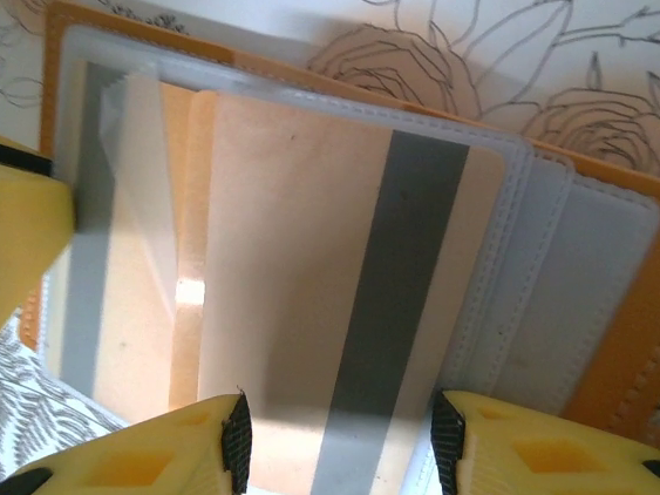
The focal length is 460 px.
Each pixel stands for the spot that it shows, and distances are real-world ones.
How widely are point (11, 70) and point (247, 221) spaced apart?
0.338ft

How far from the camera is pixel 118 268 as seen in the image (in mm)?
116

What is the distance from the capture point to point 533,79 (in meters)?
0.079

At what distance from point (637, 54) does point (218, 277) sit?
87 mm

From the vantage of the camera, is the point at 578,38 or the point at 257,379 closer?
the point at 578,38

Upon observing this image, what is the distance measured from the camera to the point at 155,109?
0.329ft

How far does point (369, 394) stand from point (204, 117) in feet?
0.217

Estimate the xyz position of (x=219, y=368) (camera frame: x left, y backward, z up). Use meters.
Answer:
(0.025, -0.105, -0.028)

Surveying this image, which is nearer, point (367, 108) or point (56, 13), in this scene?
point (367, 108)

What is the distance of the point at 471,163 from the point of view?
77mm

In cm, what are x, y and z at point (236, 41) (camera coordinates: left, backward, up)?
(2.1, -10.3, 4.7)

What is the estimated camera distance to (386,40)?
0.089 metres

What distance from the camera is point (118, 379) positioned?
0.126 m

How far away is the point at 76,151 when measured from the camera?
0.111m

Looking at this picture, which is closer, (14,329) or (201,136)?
(201,136)

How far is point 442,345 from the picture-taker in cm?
8.8
